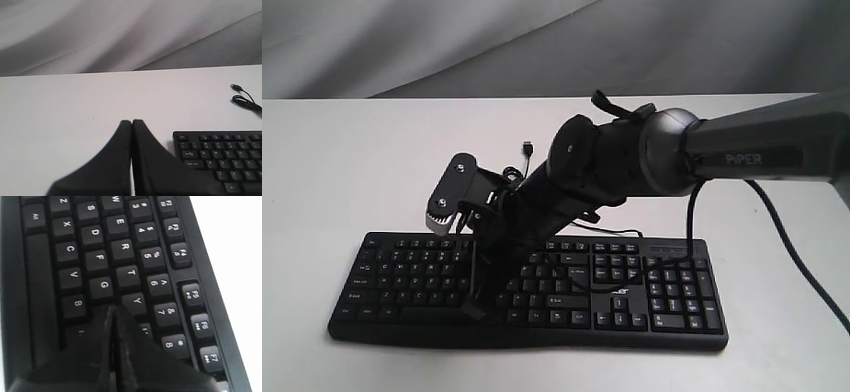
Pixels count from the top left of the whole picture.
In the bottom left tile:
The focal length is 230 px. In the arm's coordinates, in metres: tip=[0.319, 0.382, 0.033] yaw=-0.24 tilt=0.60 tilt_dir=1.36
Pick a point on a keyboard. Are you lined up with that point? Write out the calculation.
Keyboard: at (97, 236)
Spot straight below the gripper: (113, 333)
Error right in the image ≈ -0.012 m
Error up in the image ≈ 0.065 m
Image right, in the arm's axes = (cos(yaw), sin(yaw)) = (cos(-0.24), sin(-0.24)) = (0.971, -0.238)
Image up, in the arm's axes = (-sin(yaw), cos(yaw)) = (0.238, 0.971)
Move = error right * image right + error up * image up = -0.012 * (0.971, -0.238) + 0.065 * (0.238, 0.971) = (0.004, 0.066) m
Target = tip + move = (0.319, 0.382) + (0.004, 0.066) = (0.323, 0.448) m
Distance to move = sqrt(0.004^2 + 0.066^2) = 0.066 m
Lined up (within 0.02 m)? 0.066 >= 0.02, so no
